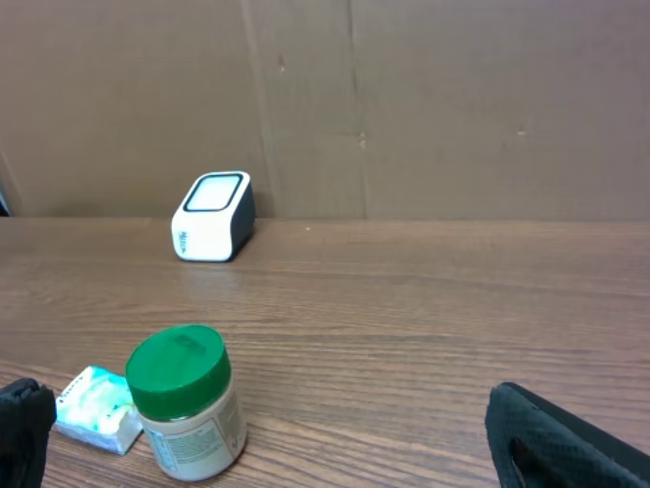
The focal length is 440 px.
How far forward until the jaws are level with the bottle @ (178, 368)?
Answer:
14.4 cm.
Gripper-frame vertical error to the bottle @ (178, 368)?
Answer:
Down: 11.4 cm.
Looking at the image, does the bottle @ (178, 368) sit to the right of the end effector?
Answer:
No.
